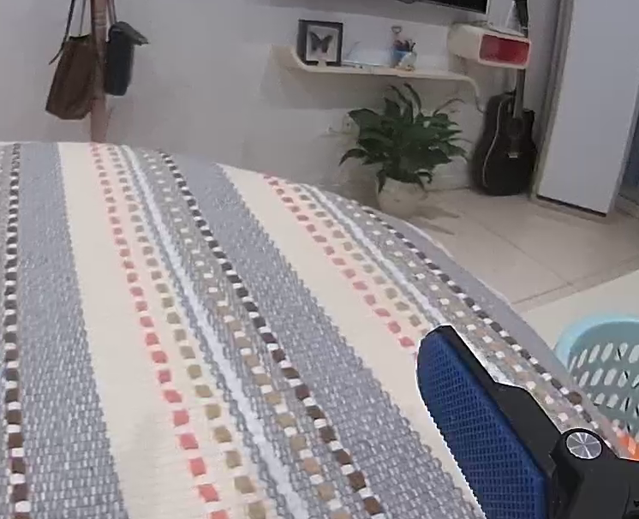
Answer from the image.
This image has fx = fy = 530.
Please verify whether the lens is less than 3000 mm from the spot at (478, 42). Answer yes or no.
Yes.
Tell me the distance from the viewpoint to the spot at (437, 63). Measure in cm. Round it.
223 cm.
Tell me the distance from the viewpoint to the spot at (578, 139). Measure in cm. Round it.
241 cm.
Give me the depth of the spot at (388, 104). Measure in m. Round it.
2.10 m.
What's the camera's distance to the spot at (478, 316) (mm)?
302 mm.
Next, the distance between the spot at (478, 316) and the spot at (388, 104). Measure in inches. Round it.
76 in.
